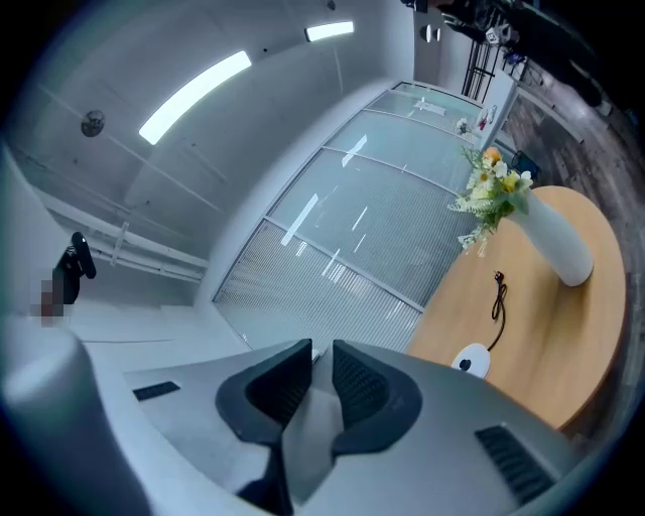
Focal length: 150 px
Input: Which sits closer to the camera, the surface at x=343, y=268 or the surface at x=325, y=163, in this frame?
Output: That's the surface at x=343, y=268.
Input: what is distance of the surface at x=290, y=184 to the camera
In metres, please. Roughly is fine.
Output: 1.4 metres from the camera.
Input: Distance of the surface at x=268, y=126 from the lens in metres? Roughly is fine.
Output: That's 1.6 metres.
Input: I'd like the distance from the camera to the surface at x=276, y=301. In metres, please. Roughly is fine.
Output: Maybe 1.1 metres.
Input: Is the surface at x=403, y=249 more remote from the camera than the surface at x=414, y=132? (Y/N)
Output: N.
